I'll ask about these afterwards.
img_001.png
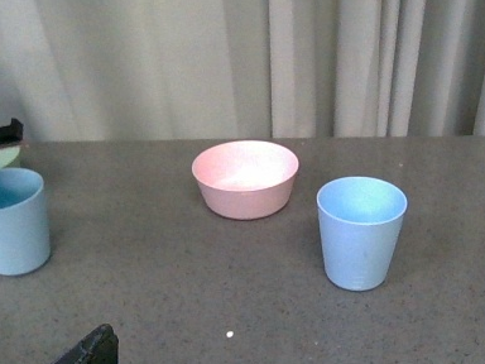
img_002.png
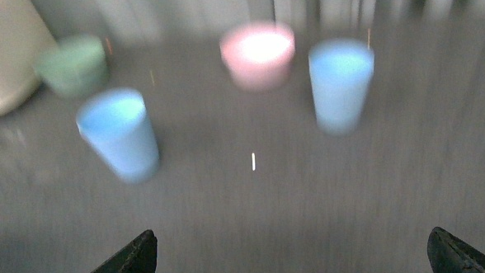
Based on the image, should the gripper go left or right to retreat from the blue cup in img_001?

left

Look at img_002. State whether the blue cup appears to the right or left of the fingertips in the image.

left

